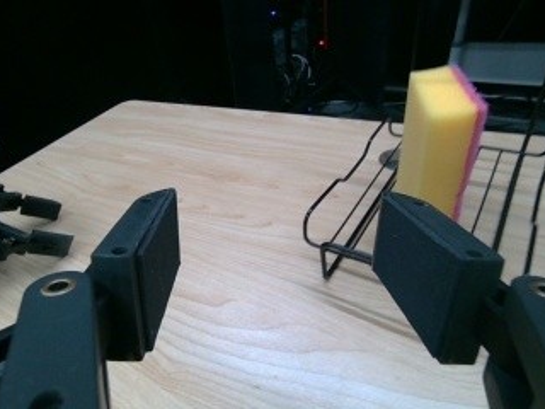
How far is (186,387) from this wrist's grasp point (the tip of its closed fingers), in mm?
190

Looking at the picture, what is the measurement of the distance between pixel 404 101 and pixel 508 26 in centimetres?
58.5

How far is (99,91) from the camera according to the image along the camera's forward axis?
1.210 m

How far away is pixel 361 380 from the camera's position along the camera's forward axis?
24.1 centimetres

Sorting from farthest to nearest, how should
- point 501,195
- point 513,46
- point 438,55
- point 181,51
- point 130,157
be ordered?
point 438,55, point 181,51, point 513,46, point 130,157, point 501,195

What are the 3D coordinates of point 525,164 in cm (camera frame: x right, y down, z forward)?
(25.9, -4.1, 39.7)

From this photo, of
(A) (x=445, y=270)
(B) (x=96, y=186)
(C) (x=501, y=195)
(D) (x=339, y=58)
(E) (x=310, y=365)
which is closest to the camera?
(A) (x=445, y=270)

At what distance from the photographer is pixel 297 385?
0.243 metres

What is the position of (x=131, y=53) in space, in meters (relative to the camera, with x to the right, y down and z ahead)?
(-0.515, -0.552, 1.315)

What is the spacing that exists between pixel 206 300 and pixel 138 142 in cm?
35.0

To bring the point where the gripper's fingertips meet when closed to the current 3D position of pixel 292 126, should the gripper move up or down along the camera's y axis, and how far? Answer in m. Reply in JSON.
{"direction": "up", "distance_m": 0.118}

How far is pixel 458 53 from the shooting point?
146.0cm

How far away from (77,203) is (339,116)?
1.634 metres

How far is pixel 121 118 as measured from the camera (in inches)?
25.84

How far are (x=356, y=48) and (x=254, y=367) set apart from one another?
5.544ft

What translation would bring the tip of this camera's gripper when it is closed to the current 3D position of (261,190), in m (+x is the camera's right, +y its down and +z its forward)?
(-0.014, -0.023, 0.308)

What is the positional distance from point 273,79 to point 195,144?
119.1 cm

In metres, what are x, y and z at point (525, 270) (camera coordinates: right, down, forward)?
(0.194, 0.051, 0.298)

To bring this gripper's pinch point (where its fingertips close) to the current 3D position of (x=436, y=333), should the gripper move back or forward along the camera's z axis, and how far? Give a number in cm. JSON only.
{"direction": "back", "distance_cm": 3.6}

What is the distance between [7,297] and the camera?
1.103 feet

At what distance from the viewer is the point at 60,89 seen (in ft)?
3.525

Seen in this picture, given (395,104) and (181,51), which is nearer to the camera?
(181,51)

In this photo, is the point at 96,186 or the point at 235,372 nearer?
the point at 235,372

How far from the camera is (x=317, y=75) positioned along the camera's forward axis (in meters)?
1.970

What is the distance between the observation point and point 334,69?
194.8cm

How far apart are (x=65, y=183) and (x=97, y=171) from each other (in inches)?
1.82

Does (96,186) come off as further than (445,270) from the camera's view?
Yes
